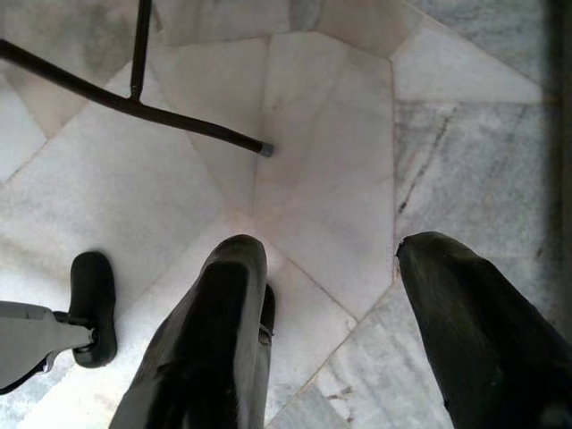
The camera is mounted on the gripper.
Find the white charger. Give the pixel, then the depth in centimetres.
No white charger in this image.
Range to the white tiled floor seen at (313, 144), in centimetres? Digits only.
65.6
